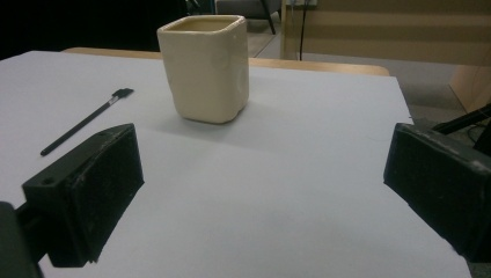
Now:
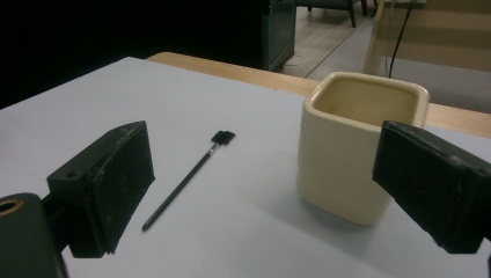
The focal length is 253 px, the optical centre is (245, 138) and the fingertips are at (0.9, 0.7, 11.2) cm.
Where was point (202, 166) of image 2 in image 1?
[102, 112]
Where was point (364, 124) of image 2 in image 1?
[203, 31]
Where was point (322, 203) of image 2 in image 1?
[194, 114]
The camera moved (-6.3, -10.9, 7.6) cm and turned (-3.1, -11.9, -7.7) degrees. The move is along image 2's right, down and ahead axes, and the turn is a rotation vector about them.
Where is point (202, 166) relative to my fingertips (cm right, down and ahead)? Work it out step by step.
Same point in image 1: (102, 112)
Lens distortion: small
With the camera's turn undone = (102, 112) rotated by (3.1, 11.9, 7.7) degrees = (169, 87)
Shift in y = 87 - 166 = -79 px
Pixels from centre = 87 - 138 = -51 px
Depth = (focal length * move down - pixels from centre * move ahead) / shift = (253 * (-10.9) - (-51) * 7.6) / (-79) = (-2757.7 - (-387.6)) / (-79) = -2370.1 / (-79) = 30.0 cm
Right of the camera = (x - centre x) * depth / focal length = (202 - 245) * 30.0 / 253 = -5.1 cm
Down from the camera = (y - centre y) * depth / focal length = (166 - 138) * 30.0 / 253 = 3.3 cm
Offset = (right, down, depth) - fingertips = (-5.1, 3.3, 30.0) - (0.9, 0.7, 11.2) = (-6.0, 2.6, 18.8) cm
If I closed now, would that point be between the fingertips? no
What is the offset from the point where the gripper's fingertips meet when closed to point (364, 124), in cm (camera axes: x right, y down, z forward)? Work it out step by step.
Same point in image 1: (203, 31)
Lens distortion: small
With the camera's turn undone = (203, 31) rotated by (3.1, 11.9, 7.7) degrees = (271, 14)
Shift in y = 14 - 124 = -110 px
Pixels from centre = 14 - 138 = -124 px
Depth = (focal length * move down - pixels from centre * move ahead) / shift = (253 * (-10.9) - (-124) * 7.6) / (-110) = (-2757.7 - (-942.4)) / (-110) = -1815.3 / (-110) = 16.5 cm
Right of the camera = (x - centre x) * depth / focal length = (364 - 245) * 16.5 / 253 = 7.8 cm
Down from the camera = (y - centre y) * depth / focal length = (124 - 138) * 16.5 / 253 = -0.9 cm
Offset = (right, down, depth) - fingertips = (7.8, -0.9, 16.5) - (0.9, 0.7, 11.2) = (6.9, -1.6, 5.3) cm
If I closed now, would that point be between the fingertips? no
